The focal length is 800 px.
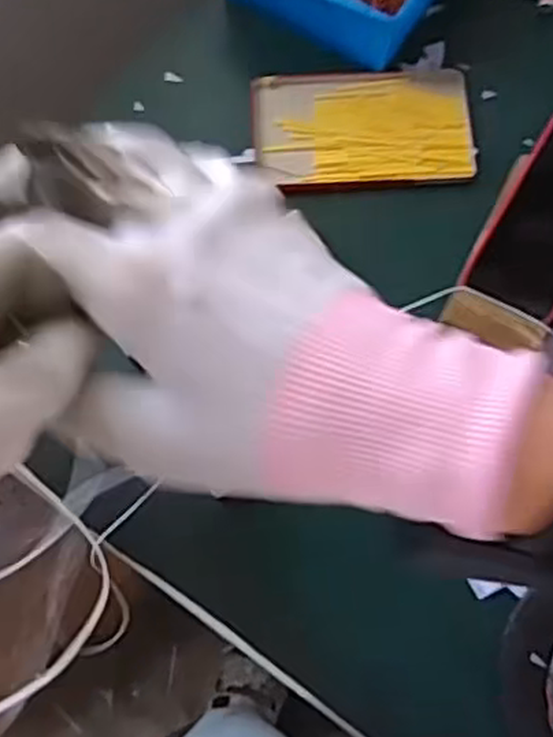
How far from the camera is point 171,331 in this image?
0.213m

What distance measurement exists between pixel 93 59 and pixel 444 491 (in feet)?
3.336

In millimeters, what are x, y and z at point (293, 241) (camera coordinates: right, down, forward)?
(4, -37, 231)

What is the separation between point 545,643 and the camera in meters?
0.609

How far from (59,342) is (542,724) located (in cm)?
54.2

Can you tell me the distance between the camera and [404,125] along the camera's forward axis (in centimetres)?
74.8

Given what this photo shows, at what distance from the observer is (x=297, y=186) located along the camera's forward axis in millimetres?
738

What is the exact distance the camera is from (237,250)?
22.1 cm

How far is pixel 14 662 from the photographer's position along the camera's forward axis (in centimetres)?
95.5

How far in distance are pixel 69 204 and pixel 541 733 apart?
555 mm

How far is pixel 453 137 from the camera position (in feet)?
2.443

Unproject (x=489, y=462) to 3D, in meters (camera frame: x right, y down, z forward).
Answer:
(0.051, 0.023, 0.199)

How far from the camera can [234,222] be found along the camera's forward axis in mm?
228

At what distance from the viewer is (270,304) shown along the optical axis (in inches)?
8.45

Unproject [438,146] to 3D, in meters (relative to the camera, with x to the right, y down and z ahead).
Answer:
(0.145, -0.202, 0.742)
